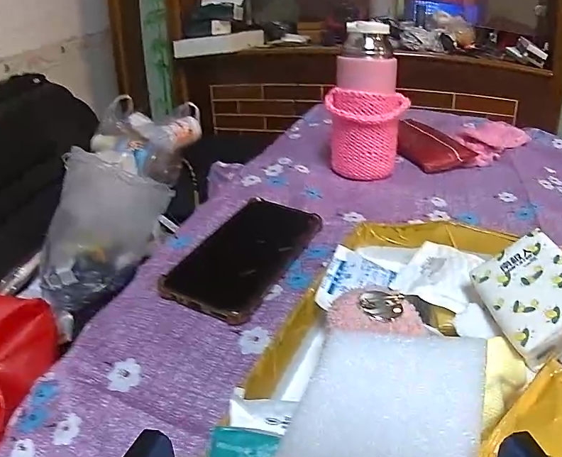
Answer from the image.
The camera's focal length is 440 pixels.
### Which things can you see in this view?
phone, bottle in a knitted holder, foam block, tissue pack, open package, plastic bag, red pouch, flowered tablecloth

### How far is the white foam block at [385, 426] located from point [202, 399]? A rough figure will do. Say it as you would aloud.
five inches

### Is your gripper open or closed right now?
My gripper is open, with its two tips far apart at the bottom of the view.

### Please give distance of point [379, 253] from point [25, 216]. A rough figure will do. Say it as you would aloud.
forty inches

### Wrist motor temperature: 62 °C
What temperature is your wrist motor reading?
My wrist motor is reading 62 °C.

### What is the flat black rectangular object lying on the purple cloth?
a smartphone

